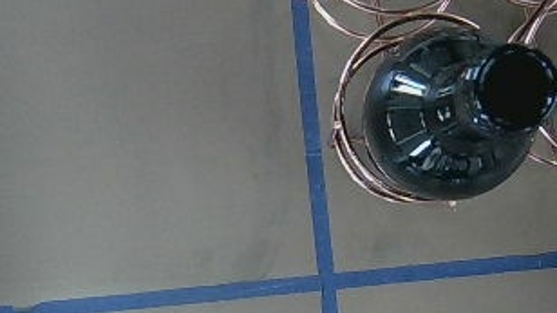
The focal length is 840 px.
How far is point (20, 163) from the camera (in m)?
0.502
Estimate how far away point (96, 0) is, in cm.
49.7
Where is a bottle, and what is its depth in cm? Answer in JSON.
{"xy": [458, 104], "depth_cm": 27.0}
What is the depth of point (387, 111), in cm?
33.8
